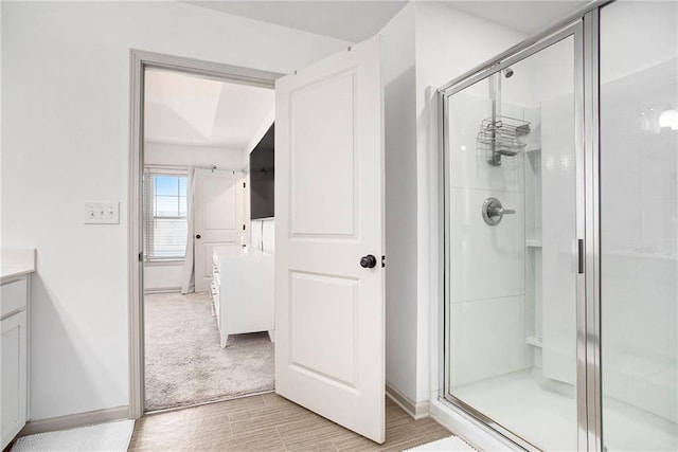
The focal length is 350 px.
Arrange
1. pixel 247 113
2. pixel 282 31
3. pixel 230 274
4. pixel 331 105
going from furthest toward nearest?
pixel 247 113, pixel 230 274, pixel 282 31, pixel 331 105

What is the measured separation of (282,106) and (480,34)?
1.36m

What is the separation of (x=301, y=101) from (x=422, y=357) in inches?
65.4

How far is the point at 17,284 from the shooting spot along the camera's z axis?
5.33ft

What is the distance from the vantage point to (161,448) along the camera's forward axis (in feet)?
5.51

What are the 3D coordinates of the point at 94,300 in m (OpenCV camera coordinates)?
(-1.31, 0.40, 1.87)

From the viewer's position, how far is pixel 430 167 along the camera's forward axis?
80.9 inches

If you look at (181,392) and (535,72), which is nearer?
(535,72)

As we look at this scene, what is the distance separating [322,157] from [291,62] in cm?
80

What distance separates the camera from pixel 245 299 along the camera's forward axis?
10.4 feet

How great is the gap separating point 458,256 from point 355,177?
0.77 metres

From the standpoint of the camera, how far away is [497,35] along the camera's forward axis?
2.32 metres

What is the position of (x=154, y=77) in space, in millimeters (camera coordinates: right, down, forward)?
(-1862, -1494, 3514)

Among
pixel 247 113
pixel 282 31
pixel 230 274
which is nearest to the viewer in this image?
pixel 282 31

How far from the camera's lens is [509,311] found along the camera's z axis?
1.98m

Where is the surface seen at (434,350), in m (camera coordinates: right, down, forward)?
(0.56, 0.73, 2.04)

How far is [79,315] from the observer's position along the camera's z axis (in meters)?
1.85

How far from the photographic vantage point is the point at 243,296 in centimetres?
316

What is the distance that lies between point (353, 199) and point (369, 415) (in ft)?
3.60

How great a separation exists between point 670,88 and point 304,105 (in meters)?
1.68

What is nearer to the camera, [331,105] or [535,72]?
[535,72]

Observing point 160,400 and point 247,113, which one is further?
point 247,113

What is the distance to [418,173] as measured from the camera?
204 cm
